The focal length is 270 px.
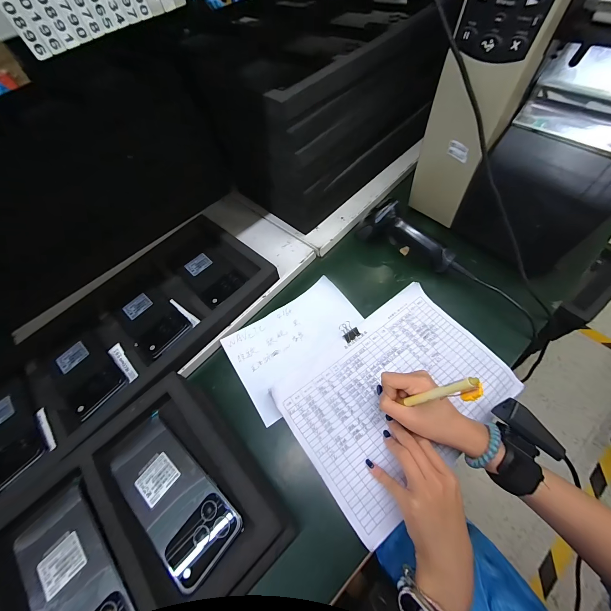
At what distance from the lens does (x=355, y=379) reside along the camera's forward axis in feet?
1.254

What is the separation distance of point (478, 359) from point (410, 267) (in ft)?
0.592

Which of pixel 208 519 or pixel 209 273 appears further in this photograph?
pixel 209 273

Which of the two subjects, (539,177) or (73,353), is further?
(73,353)

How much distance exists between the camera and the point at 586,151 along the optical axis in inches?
11.93

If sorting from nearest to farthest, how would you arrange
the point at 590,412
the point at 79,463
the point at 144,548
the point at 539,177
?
the point at 144,548 < the point at 79,463 < the point at 539,177 < the point at 590,412

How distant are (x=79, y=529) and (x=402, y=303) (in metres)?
0.484

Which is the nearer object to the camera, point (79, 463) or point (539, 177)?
point (79, 463)

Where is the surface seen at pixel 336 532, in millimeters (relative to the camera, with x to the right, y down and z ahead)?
(35, 258, 305)

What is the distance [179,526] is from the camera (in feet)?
0.901

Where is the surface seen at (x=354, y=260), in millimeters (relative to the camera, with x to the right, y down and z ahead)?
(91, -86, 499)

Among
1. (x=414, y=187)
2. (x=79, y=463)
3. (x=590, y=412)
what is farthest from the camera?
(x=590, y=412)

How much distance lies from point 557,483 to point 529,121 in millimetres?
425

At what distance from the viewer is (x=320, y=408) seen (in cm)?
36.5

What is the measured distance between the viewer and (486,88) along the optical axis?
0.295 meters

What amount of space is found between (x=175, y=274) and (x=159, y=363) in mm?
171

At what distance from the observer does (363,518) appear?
1.001 ft

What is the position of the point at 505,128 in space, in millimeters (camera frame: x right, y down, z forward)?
(255, -227, 338)

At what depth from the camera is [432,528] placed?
26.2 centimetres

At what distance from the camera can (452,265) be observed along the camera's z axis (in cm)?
43.3

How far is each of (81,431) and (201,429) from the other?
155 mm

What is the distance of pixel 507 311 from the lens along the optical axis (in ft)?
1.339

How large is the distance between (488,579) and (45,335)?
0.731 m
